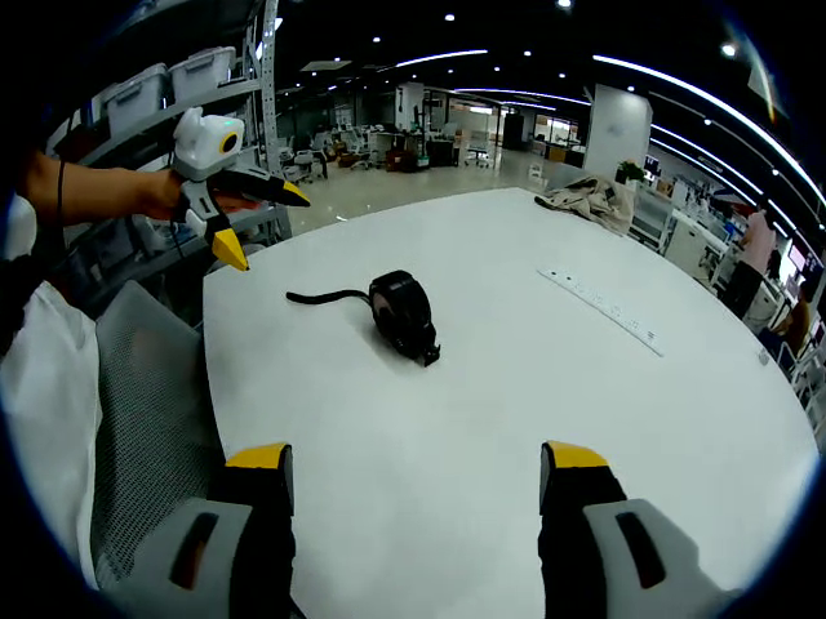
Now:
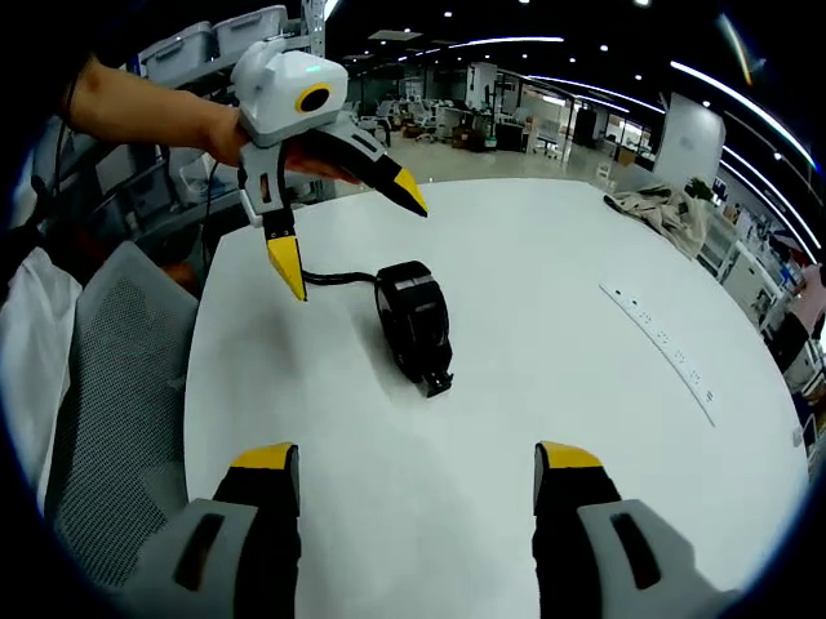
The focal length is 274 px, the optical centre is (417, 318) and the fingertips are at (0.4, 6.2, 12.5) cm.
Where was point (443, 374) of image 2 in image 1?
[432, 347]
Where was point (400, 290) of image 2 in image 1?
[394, 290]
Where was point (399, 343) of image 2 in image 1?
[396, 331]
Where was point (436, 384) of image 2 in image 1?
[429, 356]
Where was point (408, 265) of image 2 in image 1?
[395, 273]
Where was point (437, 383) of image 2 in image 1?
[429, 355]
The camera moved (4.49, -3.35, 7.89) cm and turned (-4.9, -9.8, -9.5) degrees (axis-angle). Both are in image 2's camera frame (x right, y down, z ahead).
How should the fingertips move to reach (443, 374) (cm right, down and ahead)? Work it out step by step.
Same point in image 1: (432, 347)
Lens distortion: small
Corrected for the turn = (432, 347) rotated by (4.9, 9.8, 9.5) degrees = (476, 330)
Disparity in y = 330 - 374 = -44 px
Pixels from centre = 330 - 318 = 12 px
Depth = (focal length · move down - pixels from centre · move ahead) / disparity = (274 · (-3.35) - 12 · 7.89) / (-44) = (-917.9 - 94.68) / (-44) = -1012.58 / (-44) = 23.0 cm
Right of the camera = (x - centre x) · depth / focal length = (443 - 417) · 23.0 / 274 = 2.2 cm
Down from the camera = (y - centre y) · depth / focal length = (374 - 318) · 23.0 / 274 = 4.7 cm
Offset = (right, down, depth) - fingertips = (2.2, 4.7, 23.0) - (0.4, 6.2, 12.5) = (1.8, -1.5, 10.5) cm
Between the fingers? no
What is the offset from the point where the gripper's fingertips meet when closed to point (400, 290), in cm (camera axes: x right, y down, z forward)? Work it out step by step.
Same point in image 1: (394, 290)
Lens distortion: small
Corrected for the turn = (394, 290) rotated by (4.9, 9.8, 9.5) degrees = (448, 266)
Disparity in x = 448 - 400 = 48 px
Pixels from centre = 448 - 417 = 31 px
Depth = (focal length · move right - pixels from centre · move ahead) / disparity = (274 · 4.49 - 31 · 7.89) / 48 = (1230.26 - 244.59) / 48 = 985.67 / 48 = 20.5 cm
Right of the camera = (x - centre x) · depth / focal length = (400 - 417) · 20.5 / 274 = -1.3 cm
Down from the camera = (y - centre y) · depth / focal length = (290 - 318) · 20.5 / 274 = -2.1 cm
Offset = (right, down, depth) - fingertips = (-1.3, -2.1, 20.5) - (0.4, 6.2, 12.5) = (-1.7, -8.3, 8.0) cm
Between the fingers? no
